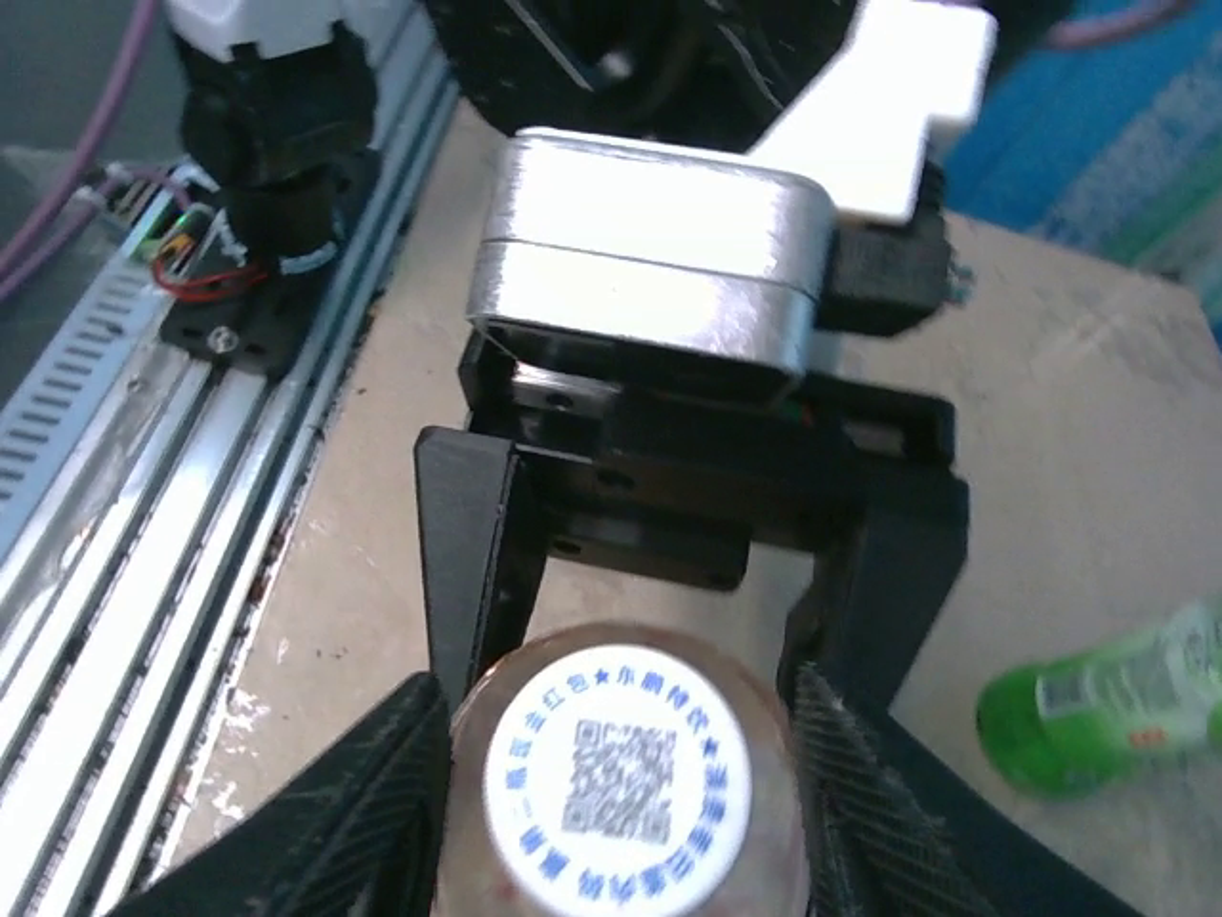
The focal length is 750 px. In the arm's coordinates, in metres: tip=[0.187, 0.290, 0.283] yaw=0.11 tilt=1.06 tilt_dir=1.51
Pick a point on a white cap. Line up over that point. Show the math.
White cap: at (617, 772)
Where the gripper would land: (622, 709)
Gap right in the image ≈ -0.004 m
Gap up in the image ≈ -0.010 m
Image right, in the arm's axes = (cos(yaw), sin(yaw)) = (cos(0.11), sin(0.11)) = (0.994, 0.110)
Image up, in the arm's axes = (-sin(yaw), cos(yaw)) = (-0.110, 0.994)
Move = gap right × image right + gap up × image up = -0.004 × (0.994, 0.110) + (-0.010) × (-0.110, 0.994) = (-0.003, -0.010) m
Goal = tip + move = (0.187, 0.290) + (-0.003, -0.010) = (0.184, 0.280) m
Distance to move = √((-0.003)² + (-0.010)²) = 0.010 m
Lined up to begin with (within 0.02 m)? 0.010 < 0.02, so yes
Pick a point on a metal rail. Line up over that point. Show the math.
Metal rail: at (172, 505)
Where the gripper would land: (622, 709)
Gap right in the image ≈ -0.152 m
Gap up in the image ≈ 0.150 m
Image right, in the arm's axes = (cos(yaw), sin(yaw)) = (cos(0.11), sin(0.11)) = (0.994, 0.110)
Image up, in the arm's axes = (-sin(yaw), cos(yaw)) = (-0.110, 0.994)
Move = gap right × image right + gap up × image up = -0.152 × (0.994, 0.110) + 0.150 × (-0.110, 0.994) = (-0.168, 0.132) m
Goal = tip + move = (0.187, 0.290) + (-0.168, 0.132) = (0.019, 0.422) m
Distance to move = √((-0.168)² + 0.132²) = 0.214 m
Lined up to begin with (within 0.02 m)? 0.214 ≥ 0.02, so no
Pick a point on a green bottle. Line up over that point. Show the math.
Green bottle: at (1083, 721)
Where the gripper would land: (622, 709)
Gap right in the image ≈ 0.290 m
Gap up in the image ≈ 0.056 m
Image right, in the arm's axes = (cos(yaw), sin(yaw)) = (cos(0.11), sin(0.11)) = (0.994, 0.110)
Image up, in the arm's axes = (-sin(yaw), cos(yaw)) = (-0.110, 0.994)
Move = gap right × image right + gap up × image up = 0.290 × (0.994, 0.110) + 0.056 × (-0.110, 0.994) = (0.282, 0.088) m
Goal = tip + move = (0.187, 0.290) + (0.282, 0.088) = (0.469, 0.378) m
Distance to move = √(0.282² + 0.088²) = 0.295 m
Lined up to begin with (within 0.02 m)? 0.295 ≥ 0.02, so no
